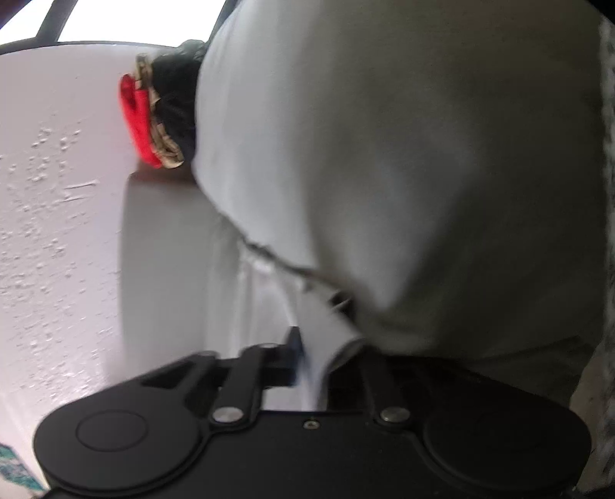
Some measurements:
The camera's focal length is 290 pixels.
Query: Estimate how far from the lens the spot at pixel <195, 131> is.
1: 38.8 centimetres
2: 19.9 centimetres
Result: 1
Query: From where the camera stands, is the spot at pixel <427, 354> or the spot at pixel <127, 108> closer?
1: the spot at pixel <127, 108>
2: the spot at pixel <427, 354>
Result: 2
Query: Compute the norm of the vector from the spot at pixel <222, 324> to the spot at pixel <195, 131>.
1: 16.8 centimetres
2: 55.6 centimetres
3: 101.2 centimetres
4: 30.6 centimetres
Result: 4
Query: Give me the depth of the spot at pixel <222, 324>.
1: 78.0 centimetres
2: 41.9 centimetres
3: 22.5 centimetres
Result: 2
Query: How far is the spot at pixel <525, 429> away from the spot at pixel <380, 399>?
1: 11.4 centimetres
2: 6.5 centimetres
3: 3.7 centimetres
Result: 3
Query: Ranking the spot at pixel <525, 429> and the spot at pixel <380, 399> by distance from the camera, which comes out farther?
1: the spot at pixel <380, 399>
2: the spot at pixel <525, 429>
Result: 1
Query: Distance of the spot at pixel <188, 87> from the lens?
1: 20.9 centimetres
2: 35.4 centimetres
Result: 2
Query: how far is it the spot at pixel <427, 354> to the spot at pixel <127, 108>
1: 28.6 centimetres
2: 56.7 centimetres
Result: 2
